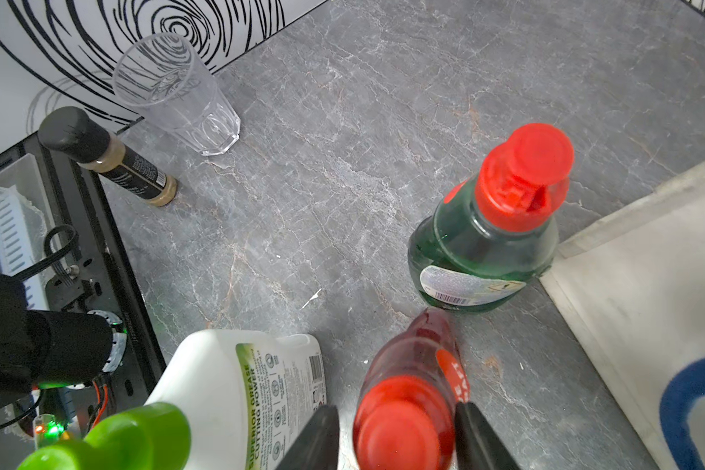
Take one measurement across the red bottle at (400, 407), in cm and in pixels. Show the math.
Physical span ≈ 2.8 cm
Endpoints: (360, 397), (453, 422)
Span in pixels = √((453 − 360)² + (422 − 397)²) = 96 px
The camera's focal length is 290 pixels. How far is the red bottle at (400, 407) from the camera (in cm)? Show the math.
Distance = focal length × physical span ÷ span in pixels = 290 × 2.8 ÷ 96 = 8.5 cm
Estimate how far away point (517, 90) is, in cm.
33.5
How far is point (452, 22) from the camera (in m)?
0.370
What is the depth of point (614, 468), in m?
0.234
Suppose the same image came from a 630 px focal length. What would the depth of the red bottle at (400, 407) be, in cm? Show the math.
Distance = focal length × physical span ÷ span in pixels = 630 × 2.8 ÷ 96 = 18.4 cm
